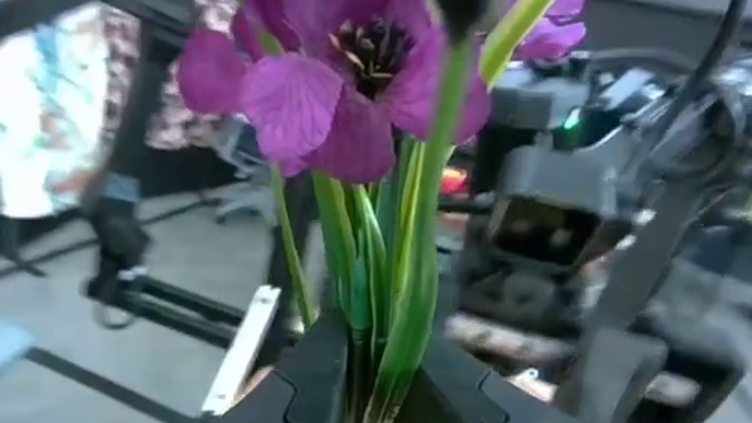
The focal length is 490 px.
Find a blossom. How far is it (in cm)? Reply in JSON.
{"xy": [324, 97], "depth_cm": 7.7}
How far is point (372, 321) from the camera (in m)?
0.09
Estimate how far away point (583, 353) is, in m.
0.21
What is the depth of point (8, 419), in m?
1.52
